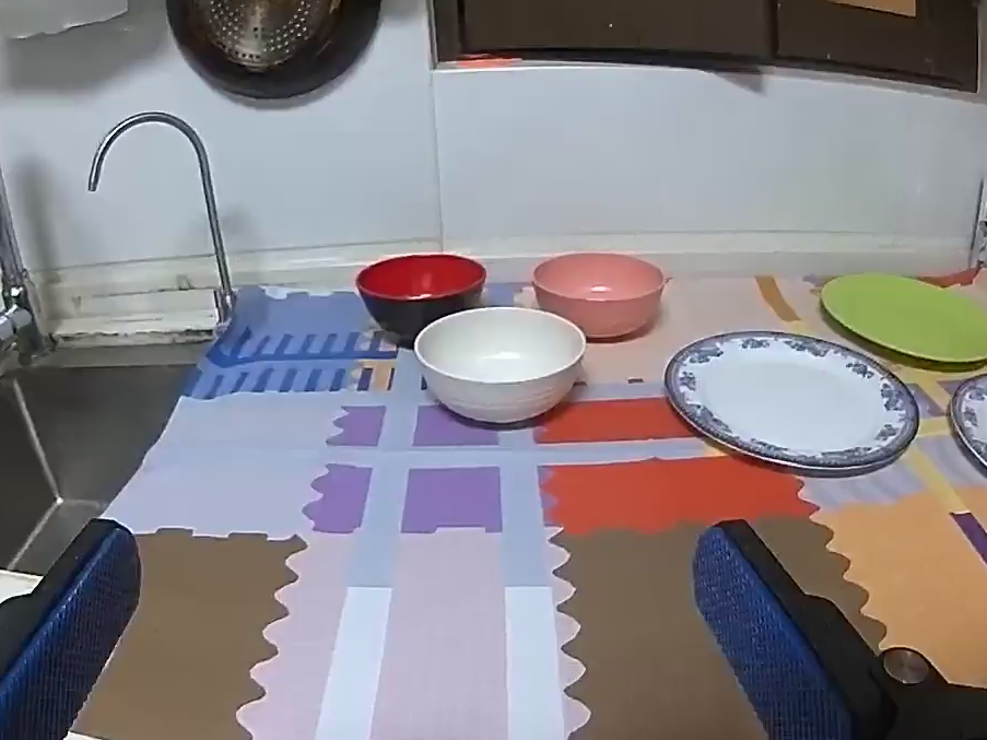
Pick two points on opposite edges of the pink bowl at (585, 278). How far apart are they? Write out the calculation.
True size ≈ 11.2 cm
Opposite edges: (536, 295), (660, 295)
Size in the image = 660 - 536 = 124 px
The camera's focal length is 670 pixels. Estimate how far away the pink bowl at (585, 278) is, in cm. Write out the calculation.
Distance from the camera = focal length × true size / size in the image = 670 × 11.2 / 124 = 60.5 cm
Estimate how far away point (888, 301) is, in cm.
61.7
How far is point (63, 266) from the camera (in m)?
0.76
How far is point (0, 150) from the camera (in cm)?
70.0
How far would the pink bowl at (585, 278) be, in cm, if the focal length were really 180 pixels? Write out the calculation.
Distance from the camera = focal length × true size / size in the image = 180 × 11.2 / 124 = 16.3 cm
